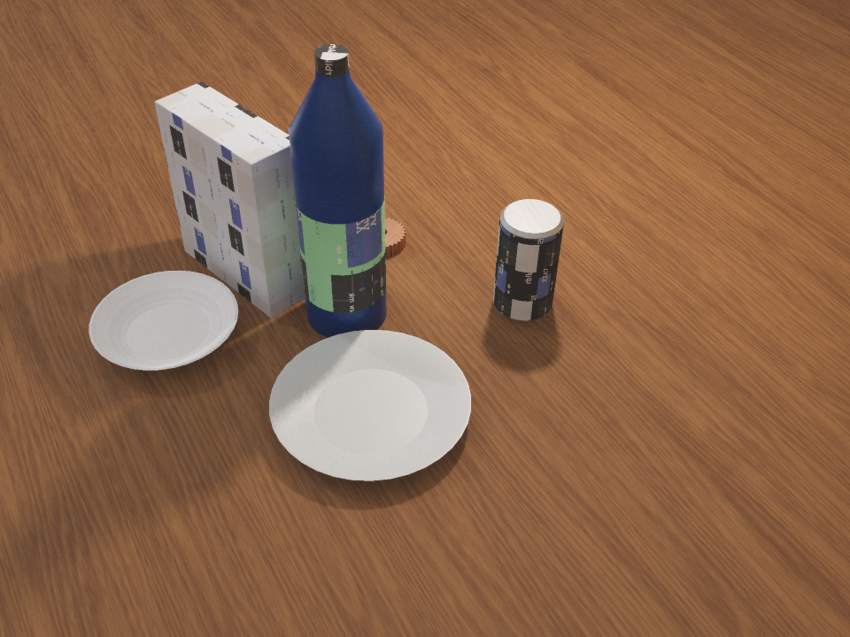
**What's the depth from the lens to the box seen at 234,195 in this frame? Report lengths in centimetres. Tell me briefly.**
Estimated at 95.5 cm.

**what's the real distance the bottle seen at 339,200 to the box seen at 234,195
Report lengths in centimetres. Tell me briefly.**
Approximately 13.1 cm.

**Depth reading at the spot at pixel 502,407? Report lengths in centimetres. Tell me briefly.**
94.6 cm, roughly.

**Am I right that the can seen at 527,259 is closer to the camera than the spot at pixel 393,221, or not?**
Yes.

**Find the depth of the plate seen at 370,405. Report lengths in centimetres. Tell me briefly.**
Somewhere near 94.0 cm.

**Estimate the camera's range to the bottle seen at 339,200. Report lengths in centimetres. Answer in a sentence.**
The camera is 88.7 cm from the bottle seen at 339,200.

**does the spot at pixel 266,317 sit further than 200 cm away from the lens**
No.

